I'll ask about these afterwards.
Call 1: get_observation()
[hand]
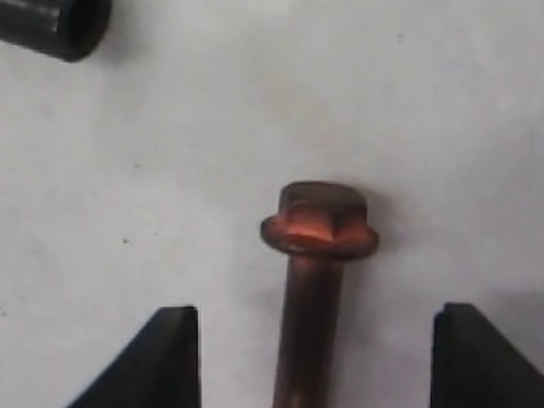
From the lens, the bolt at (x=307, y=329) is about 0.139 m away.
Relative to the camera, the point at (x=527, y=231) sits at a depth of 0.136 m.
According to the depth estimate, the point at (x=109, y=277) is 0.159 m from the camera.
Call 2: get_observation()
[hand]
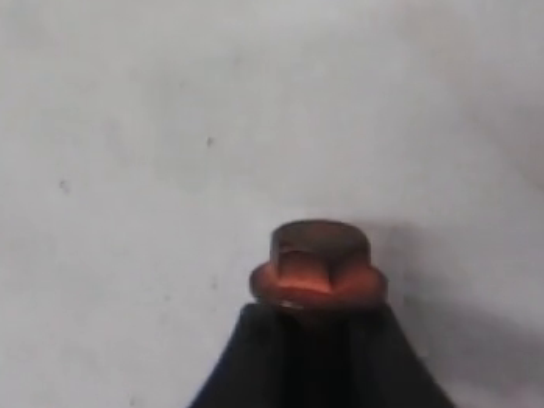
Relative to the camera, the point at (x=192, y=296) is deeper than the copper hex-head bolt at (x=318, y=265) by 0.040 m.
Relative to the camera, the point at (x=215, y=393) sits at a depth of 0.093 m.
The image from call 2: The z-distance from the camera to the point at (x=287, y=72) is 0.131 m.
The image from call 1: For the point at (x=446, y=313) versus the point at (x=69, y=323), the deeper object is the point at (x=69, y=323).
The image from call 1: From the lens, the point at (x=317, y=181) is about 0.145 m away.
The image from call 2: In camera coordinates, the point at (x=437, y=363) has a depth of 0.135 m.
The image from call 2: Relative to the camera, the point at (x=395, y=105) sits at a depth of 0.126 m.
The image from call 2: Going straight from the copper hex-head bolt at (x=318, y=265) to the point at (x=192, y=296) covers 0.046 m.
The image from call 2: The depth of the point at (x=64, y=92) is 0.146 m.
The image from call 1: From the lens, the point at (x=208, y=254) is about 0.153 m away.
